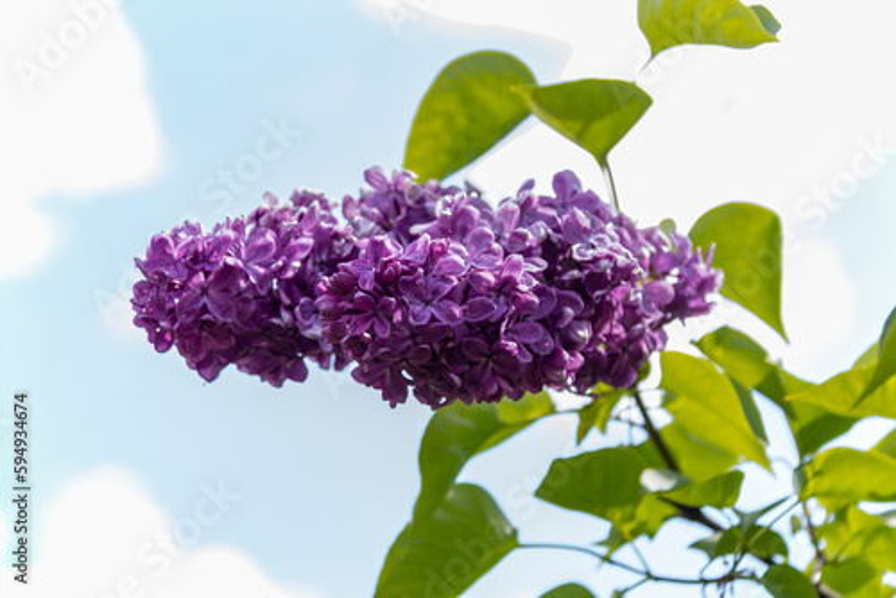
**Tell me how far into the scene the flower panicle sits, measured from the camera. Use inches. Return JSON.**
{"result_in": 17.8}

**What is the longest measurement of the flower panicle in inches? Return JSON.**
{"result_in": 6.7}

